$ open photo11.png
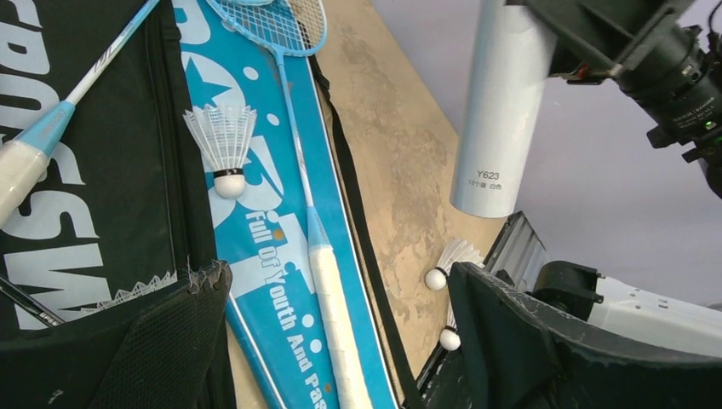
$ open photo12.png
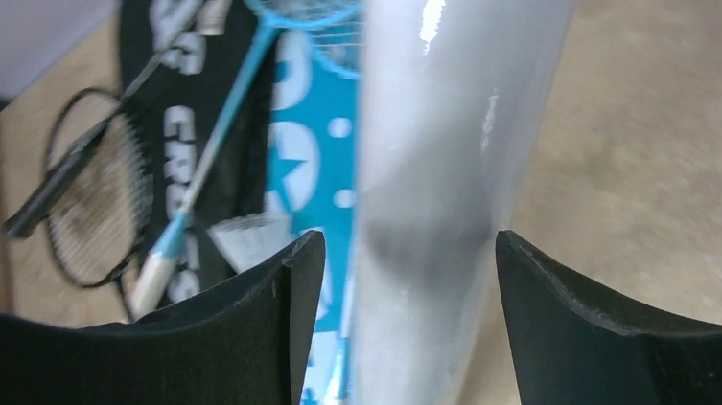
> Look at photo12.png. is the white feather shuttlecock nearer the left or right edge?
left
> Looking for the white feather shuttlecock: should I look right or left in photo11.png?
left
